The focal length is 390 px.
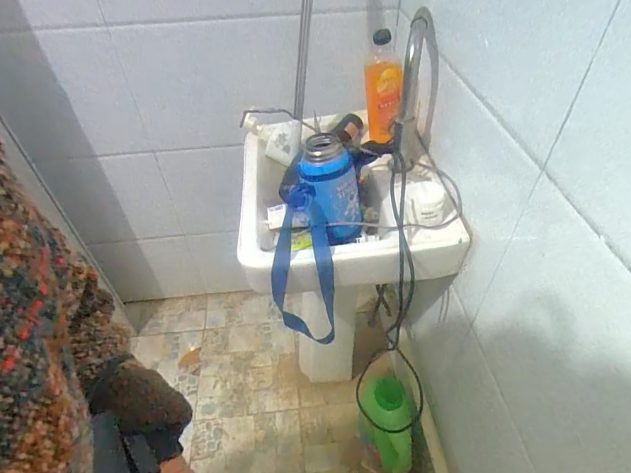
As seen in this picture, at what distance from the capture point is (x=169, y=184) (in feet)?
3.682

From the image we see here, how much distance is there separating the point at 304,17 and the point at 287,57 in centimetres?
18.9

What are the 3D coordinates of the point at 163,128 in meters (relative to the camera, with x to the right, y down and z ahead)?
(-0.388, -0.276, 1.009)

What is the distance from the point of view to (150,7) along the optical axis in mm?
799

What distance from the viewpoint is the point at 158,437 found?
279 millimetres

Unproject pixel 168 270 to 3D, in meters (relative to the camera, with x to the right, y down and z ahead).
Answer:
(-0.516, 0.121, 1.387)

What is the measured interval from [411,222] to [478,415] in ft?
1.253

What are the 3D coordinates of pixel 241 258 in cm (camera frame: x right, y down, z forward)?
(-11.2, 3.3, 59.2)

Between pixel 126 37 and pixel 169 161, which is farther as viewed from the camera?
pixel 169 161

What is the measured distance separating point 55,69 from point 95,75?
0.295 ft

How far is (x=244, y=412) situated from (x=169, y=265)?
0.561m

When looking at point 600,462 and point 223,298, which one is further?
point 223,298

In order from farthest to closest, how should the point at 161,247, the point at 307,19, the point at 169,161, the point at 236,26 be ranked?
1. the point at 161,247
2. the point at 169,161
3. the point at 236,26
4. the point at 307,19

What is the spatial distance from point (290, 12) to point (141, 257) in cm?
95.0

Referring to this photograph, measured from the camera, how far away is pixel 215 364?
48.86 inches

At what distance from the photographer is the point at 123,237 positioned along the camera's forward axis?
124.7cm

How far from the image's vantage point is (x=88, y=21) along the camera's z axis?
0.828 metres

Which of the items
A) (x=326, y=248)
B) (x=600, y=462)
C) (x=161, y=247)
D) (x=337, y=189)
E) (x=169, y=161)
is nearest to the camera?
(x=600, y=462)

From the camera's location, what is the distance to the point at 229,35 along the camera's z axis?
859 mm

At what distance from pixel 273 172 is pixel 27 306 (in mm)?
711

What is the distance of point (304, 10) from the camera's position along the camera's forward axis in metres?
0.741

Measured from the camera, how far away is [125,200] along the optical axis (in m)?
1.155

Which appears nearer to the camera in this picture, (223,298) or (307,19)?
(307,19)
